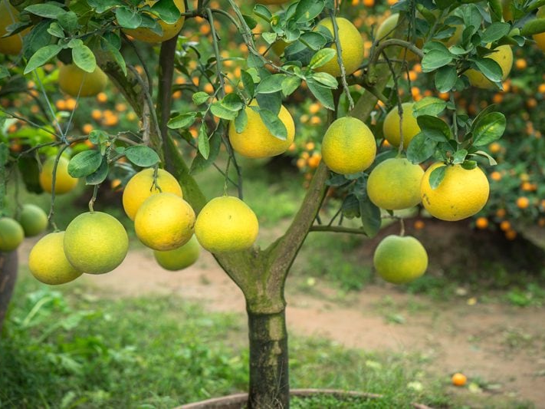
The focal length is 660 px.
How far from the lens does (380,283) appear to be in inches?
181

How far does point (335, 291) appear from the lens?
4462mm

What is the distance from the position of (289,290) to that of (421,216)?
1.13 m

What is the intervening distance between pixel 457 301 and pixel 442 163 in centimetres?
319

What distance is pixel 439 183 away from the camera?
124 cm

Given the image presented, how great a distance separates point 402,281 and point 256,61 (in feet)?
2.71

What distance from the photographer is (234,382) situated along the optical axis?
286 centimetres

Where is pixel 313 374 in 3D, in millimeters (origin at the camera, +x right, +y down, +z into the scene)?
(187, 763, 2980)

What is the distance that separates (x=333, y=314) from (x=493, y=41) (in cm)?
301

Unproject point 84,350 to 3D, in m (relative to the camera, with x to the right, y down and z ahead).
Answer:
(-0.85, 0.66, 3.02)

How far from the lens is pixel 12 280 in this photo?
2.83 metres

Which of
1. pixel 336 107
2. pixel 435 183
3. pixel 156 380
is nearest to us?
pixel 435 183

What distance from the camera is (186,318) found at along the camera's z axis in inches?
155

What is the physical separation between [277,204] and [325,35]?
490 cm

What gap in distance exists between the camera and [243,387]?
2.84 metres

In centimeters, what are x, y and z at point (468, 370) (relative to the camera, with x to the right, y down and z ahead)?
(97, 82, 325)

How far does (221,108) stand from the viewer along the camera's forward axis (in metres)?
1.18

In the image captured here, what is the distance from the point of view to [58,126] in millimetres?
1476

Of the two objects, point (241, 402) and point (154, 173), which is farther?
point (241, 402)

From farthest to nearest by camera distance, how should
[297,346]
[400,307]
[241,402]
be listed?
[400,307] → [297,346] → [241,402]

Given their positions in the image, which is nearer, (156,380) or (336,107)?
(336,107)

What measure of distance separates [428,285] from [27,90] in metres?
2.95
